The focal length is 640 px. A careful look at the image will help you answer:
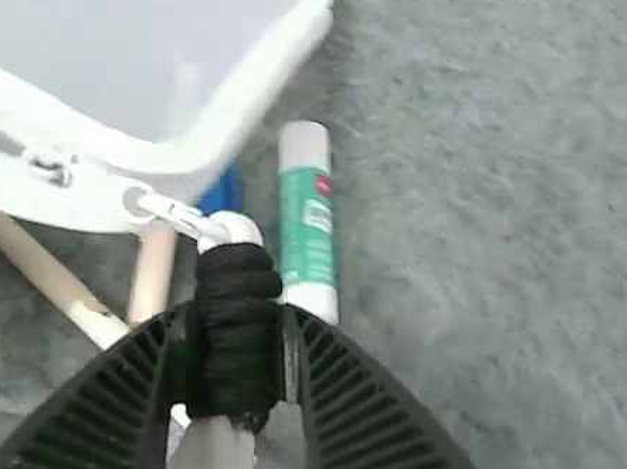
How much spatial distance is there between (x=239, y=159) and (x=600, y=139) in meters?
0.162

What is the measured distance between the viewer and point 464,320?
0.248 m

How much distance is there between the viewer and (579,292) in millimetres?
262

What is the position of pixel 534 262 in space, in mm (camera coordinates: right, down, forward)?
(88, 11, 263)

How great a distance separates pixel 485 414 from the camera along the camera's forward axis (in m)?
0.238

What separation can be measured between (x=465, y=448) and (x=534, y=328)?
0.054 m

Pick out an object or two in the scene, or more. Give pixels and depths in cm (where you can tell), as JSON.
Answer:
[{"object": "green glue stick", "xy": [308, 220], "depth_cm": 23.9}, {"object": "grey carpet", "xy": [521, 142], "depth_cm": 28.2}, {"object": "small metal ring", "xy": [166, 213]}]

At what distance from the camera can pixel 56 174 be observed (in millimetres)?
156

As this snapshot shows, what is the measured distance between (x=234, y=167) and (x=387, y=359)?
0.092m

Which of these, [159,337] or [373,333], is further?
[373,333]

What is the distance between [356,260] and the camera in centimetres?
24.8

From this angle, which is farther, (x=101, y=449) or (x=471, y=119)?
(x=471, y=119)

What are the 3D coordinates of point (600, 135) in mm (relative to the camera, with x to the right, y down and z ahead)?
(127, -44, 291)

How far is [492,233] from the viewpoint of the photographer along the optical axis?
0.864 ft

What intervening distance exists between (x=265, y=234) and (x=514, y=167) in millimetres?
112

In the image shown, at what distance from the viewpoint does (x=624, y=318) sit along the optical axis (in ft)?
0.860

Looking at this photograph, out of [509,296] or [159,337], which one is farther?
[509,296]

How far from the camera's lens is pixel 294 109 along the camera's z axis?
0.869 feet
